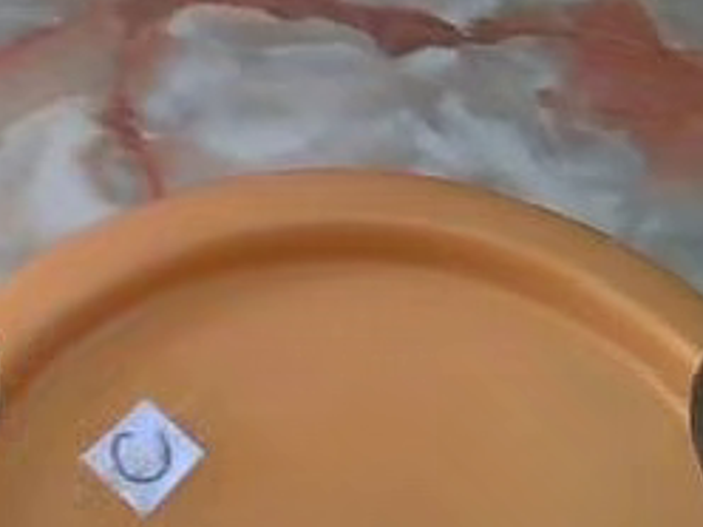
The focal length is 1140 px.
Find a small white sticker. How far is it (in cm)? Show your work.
Position in the image: (143, 460)
Opposite edges: (113, 425), (177, 489)
Span in the image = √((177 - 113)² + (489 - 425)²) = 91 px
Real span ≈ 1.2 cm
Distance from the camera = focal length × real span / span in the image = 1140 × 1.2 / 91 = 15.0 cm
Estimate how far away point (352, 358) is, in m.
0.15
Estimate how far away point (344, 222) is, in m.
0.16
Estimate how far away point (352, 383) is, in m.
0.15
